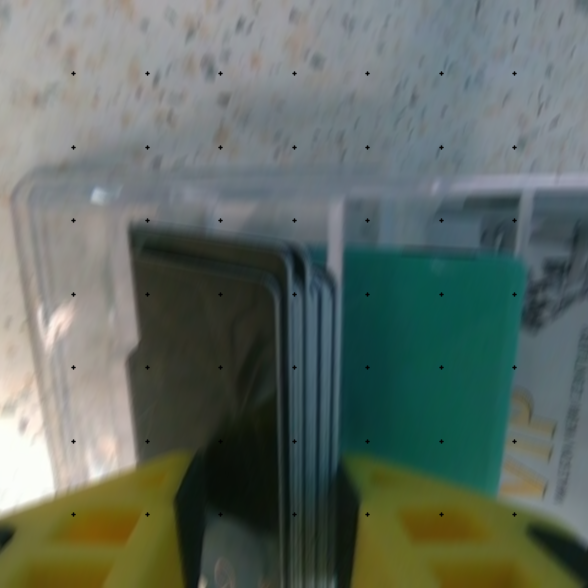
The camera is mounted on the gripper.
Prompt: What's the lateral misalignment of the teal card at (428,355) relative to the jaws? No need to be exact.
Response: right 31mm

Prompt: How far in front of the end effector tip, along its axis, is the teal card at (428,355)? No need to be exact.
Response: 9mm

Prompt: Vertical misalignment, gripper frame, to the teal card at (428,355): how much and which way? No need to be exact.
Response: up 22mm

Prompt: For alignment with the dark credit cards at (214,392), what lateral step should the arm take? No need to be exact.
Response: left 9mm

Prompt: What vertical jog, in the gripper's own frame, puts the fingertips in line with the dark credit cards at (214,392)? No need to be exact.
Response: up 20mm

